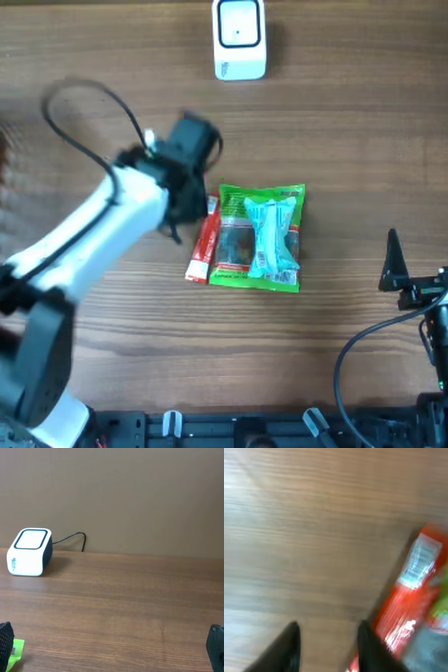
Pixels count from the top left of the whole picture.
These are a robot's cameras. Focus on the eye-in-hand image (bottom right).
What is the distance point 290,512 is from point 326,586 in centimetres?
6.1

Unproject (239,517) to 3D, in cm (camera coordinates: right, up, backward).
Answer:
(-6.9, 3.0, -14.2)

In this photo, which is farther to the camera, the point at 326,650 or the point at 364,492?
the point at 326,650

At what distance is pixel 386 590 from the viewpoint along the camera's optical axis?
155mm

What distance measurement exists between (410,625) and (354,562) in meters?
0.062

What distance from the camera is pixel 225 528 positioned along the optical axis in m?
0.144

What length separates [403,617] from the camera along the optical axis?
147 mm

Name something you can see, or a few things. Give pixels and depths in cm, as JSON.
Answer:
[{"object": "red packet", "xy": [411, 597], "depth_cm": 14.4}]

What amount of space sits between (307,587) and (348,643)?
0.058 meters

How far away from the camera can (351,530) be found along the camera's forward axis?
0.145 meters

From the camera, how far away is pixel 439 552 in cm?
13.9

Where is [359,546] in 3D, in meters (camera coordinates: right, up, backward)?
(0.017, 0.010, -0.147)

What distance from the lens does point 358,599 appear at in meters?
0.156

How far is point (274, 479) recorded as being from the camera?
13.7cm

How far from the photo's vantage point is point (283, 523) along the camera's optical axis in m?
0.143

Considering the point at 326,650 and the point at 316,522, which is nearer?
the point at 316,522

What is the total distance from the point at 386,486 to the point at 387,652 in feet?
0.360
